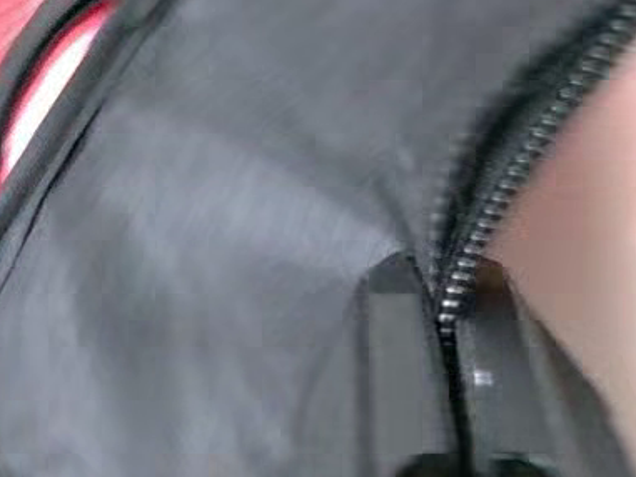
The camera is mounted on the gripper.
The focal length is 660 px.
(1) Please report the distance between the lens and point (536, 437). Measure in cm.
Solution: 6.2 centimetres
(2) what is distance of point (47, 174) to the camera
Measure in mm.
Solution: 155 millimetres
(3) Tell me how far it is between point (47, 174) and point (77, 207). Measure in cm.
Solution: 1.3 centimetres
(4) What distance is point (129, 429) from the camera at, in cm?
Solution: 13.0 centimetres
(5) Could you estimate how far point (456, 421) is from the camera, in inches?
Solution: 2.6 inches
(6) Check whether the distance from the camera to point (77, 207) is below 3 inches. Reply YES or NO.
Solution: NO
